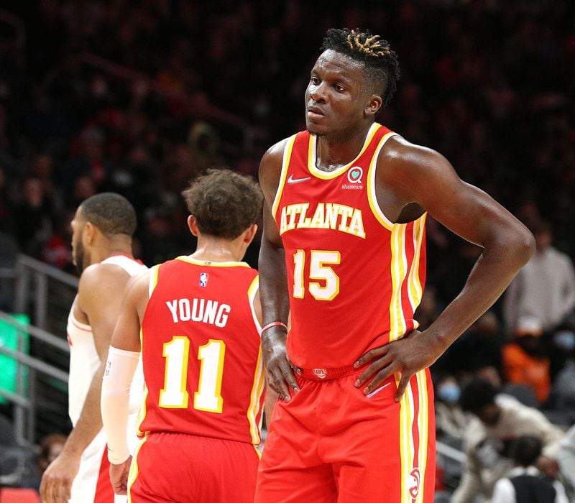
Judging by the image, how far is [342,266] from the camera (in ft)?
23.2

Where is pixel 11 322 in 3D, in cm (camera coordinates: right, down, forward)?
(-241, 62, 1812)

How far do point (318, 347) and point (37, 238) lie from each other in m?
15.4

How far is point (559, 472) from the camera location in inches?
647

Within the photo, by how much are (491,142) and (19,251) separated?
1205 centimetres

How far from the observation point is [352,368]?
7.06 metres

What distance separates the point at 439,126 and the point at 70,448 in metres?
22.9

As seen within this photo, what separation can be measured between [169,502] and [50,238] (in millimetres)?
14413

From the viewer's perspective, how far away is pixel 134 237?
22859mm

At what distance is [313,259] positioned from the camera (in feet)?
23.5

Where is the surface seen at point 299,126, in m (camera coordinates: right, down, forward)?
(0.17, -1.82, 30.23)

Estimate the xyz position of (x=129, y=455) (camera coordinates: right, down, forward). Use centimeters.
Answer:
(-67, 86, 879)

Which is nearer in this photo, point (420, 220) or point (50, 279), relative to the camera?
point (420, 220)

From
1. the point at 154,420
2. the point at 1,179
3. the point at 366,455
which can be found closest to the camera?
the point at 366,455

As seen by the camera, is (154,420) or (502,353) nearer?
(154,420)

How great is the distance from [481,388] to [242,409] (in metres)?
9.18

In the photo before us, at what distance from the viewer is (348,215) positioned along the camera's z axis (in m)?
7.04

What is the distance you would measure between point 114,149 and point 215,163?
1.88 metres

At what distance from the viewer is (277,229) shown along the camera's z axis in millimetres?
8016

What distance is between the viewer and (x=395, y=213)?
7082mm

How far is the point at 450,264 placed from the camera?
2559 cm

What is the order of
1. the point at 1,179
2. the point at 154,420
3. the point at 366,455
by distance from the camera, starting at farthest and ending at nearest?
1. the point at 1,179
2. the point at 154,420
3. the point at 366,455
